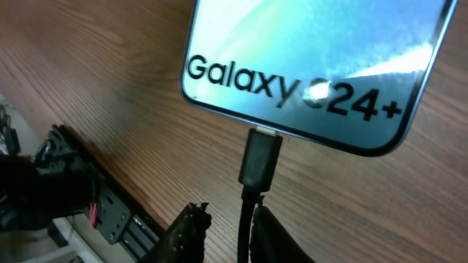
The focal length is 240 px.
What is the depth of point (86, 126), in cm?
43.1
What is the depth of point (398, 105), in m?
0.062
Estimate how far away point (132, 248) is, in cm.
35.5
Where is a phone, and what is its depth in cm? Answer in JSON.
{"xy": [309, 68], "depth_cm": 7.0}
